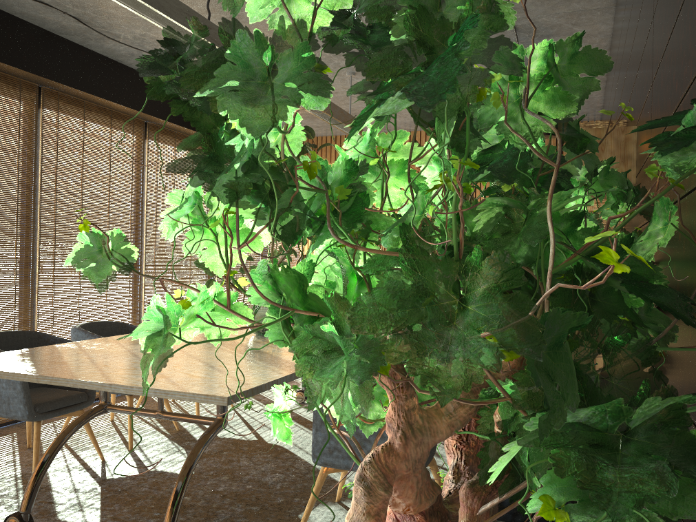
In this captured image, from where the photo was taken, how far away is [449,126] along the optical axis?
472 mm

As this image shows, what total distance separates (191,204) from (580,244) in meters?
0.48

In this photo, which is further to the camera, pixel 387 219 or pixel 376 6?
pixel 387 219

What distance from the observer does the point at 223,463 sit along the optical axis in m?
4.51

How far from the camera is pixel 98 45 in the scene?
5734 mm

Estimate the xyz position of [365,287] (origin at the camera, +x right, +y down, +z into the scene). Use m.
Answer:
(0.02, 0.03, 0.73)

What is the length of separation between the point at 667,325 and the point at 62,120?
20.1 ft

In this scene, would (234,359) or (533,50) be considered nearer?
(533,50)

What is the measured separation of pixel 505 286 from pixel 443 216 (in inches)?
16.9

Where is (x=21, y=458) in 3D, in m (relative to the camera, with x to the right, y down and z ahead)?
(-2.41, 1.46, 4.51)

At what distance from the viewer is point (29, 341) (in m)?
4.62

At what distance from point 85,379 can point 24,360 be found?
71 cm

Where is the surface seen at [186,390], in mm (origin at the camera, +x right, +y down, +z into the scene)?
(-706, 566, 2675)

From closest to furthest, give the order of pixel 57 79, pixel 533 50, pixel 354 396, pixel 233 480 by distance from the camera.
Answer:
1. pixel 354 396
2. pixel 533 50
3. pixel 233 480
4. pixel 57 79

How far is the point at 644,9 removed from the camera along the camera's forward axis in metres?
2.27

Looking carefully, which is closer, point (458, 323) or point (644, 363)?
point (458, 323)

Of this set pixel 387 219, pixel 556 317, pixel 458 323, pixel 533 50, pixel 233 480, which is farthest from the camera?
pixel 233 480

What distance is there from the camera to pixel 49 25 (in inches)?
207

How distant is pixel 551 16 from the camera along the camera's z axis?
15.9ft

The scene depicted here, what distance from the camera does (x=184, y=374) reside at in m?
3.04

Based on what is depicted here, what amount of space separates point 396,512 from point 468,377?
380mm

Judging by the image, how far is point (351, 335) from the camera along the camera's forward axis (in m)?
0.49

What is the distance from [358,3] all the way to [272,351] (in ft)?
10.6
